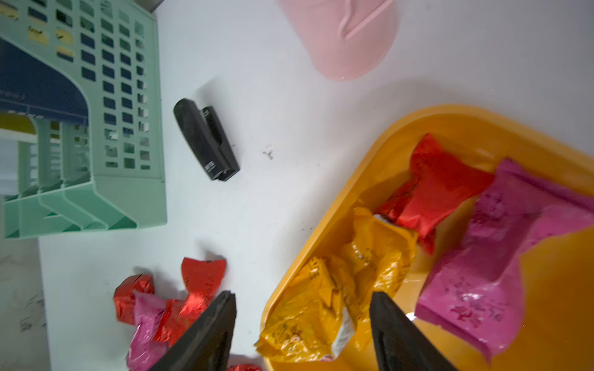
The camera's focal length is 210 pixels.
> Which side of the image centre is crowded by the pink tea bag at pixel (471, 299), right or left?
Right.
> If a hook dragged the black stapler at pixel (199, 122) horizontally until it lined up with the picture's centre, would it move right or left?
Right.
